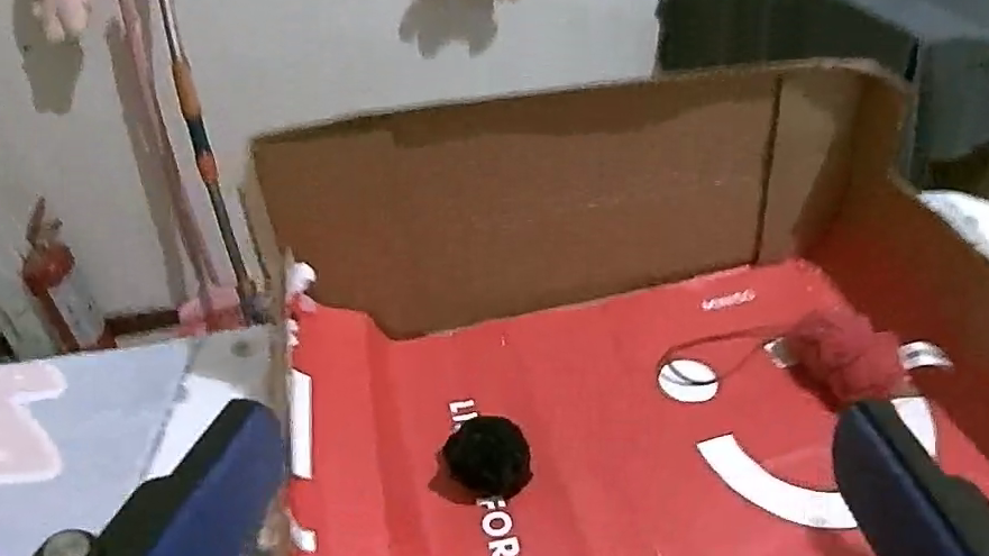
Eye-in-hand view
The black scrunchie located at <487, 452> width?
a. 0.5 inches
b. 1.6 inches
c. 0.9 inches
b
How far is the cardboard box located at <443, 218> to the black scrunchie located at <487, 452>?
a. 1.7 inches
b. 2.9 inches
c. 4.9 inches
c
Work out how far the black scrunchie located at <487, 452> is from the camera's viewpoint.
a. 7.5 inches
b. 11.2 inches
b
